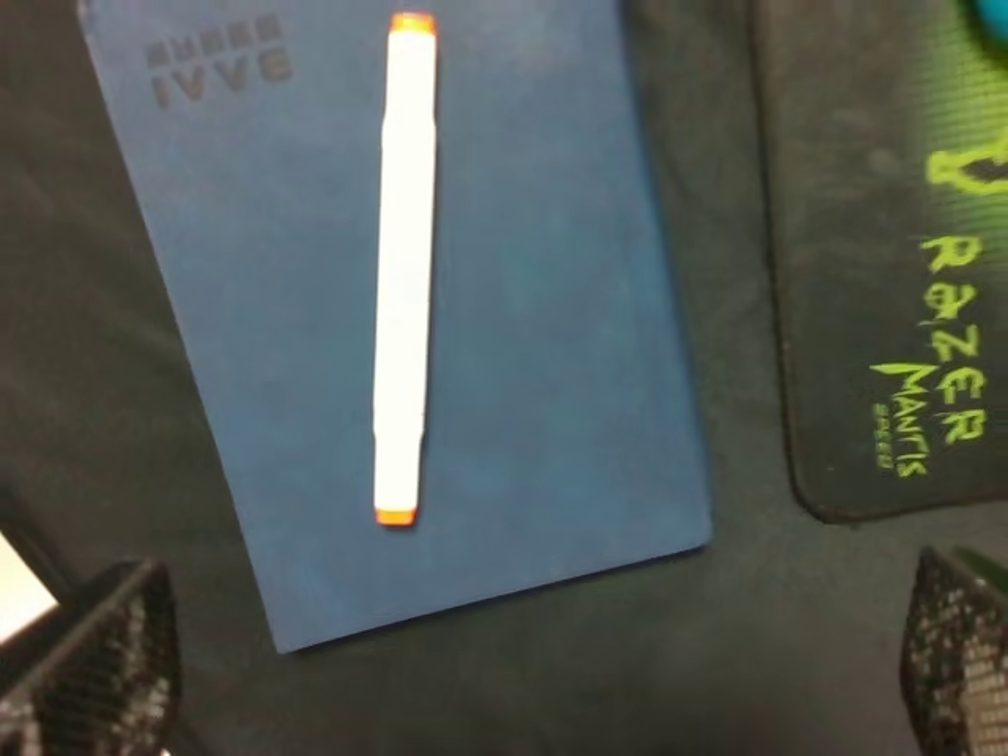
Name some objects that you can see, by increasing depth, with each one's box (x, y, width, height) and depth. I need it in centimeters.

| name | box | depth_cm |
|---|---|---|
| white marker pen | [373, 13, 63, 513] | 29.1 |
| blue notebook | [82, 0, 628, 650] | 31.6 |
| black green mouse pad | [754, 0, 254, 521] | 31.6 |

